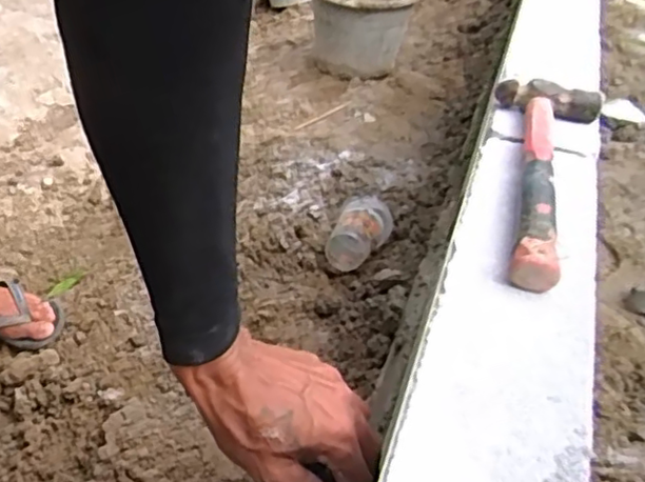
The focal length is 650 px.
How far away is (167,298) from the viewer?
14.16 inches

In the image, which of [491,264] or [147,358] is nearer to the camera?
[491,264]

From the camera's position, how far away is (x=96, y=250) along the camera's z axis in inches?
48.06

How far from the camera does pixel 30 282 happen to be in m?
1.153

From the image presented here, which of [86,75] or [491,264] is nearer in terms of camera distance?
[86,75]

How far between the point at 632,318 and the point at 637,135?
0.444 meters

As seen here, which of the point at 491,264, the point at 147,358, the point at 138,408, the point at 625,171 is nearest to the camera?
the point at 491,264

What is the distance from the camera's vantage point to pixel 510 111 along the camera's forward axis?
2.221ft

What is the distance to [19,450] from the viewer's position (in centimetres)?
82.2

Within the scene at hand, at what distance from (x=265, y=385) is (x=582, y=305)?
0.218 meters

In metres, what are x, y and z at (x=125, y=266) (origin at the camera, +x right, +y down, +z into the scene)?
(-0.346, 0.045, 1.096)

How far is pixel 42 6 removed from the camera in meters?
2.063

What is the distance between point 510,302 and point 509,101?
0.959 ft

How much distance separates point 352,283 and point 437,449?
0.630m

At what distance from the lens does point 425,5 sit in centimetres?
202.5

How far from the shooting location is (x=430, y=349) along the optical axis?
410mm

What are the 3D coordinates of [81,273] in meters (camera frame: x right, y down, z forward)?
(-0.446, 0.059, 1.143)

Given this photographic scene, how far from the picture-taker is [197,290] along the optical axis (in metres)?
0.349

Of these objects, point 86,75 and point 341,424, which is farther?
point 341,424

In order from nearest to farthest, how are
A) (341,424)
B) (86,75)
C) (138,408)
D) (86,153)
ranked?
(86,75), (341,424), (138,408), (86,153)

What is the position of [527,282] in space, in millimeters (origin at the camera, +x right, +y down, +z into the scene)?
(131, 29, 459)

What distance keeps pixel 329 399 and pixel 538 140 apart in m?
0.317

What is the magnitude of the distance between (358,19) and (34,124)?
31.50 inches
